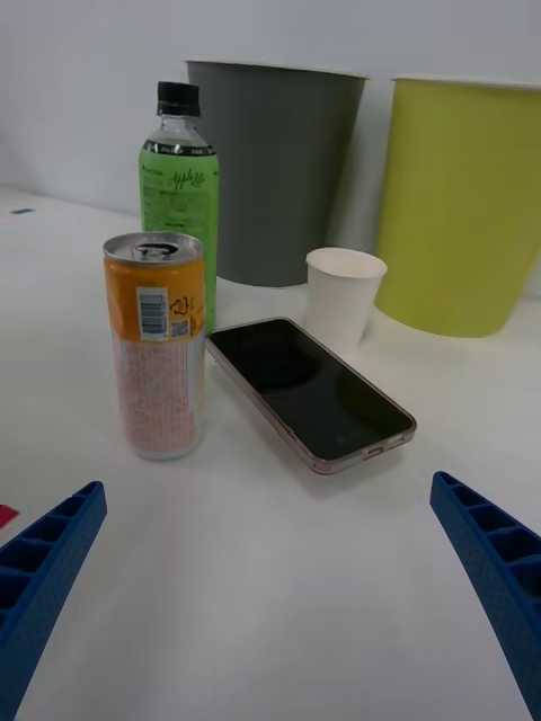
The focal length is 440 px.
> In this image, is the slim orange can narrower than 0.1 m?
yes
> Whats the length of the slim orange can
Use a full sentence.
The real-world length of the slim orange can comes to approximately 0.138 m.
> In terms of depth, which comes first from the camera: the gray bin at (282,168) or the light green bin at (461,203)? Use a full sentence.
From the camera's viewpoint, the closer of the gray bin at (282,168) and the light green bin at (461,203) is the light green bin.
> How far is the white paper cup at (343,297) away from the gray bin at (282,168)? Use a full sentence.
Measured in 3D, the distance from the white paper cup to the gray bin at (282,168) is 0.177 m.
